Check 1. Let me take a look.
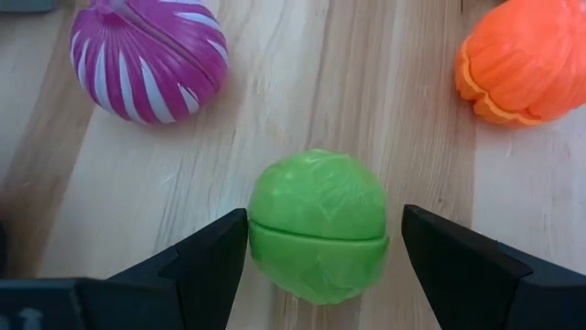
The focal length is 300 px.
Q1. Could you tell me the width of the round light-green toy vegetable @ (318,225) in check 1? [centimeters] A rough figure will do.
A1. about 4 centimeters

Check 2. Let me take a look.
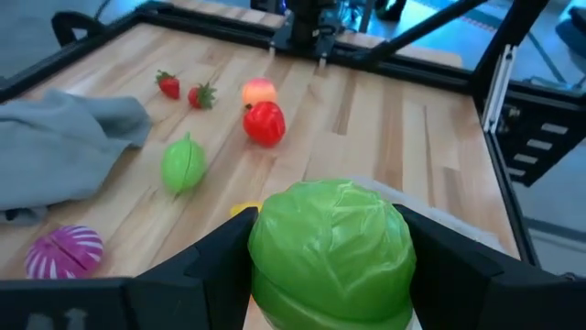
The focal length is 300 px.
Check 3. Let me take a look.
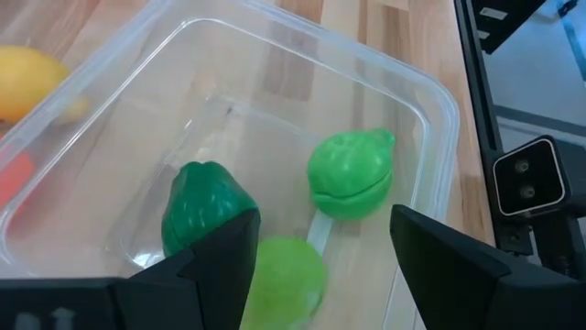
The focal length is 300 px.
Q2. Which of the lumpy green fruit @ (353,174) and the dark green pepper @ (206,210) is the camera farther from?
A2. the lumpy green fruit

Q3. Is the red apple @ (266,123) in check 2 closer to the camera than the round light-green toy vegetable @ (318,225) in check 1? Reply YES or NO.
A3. NO

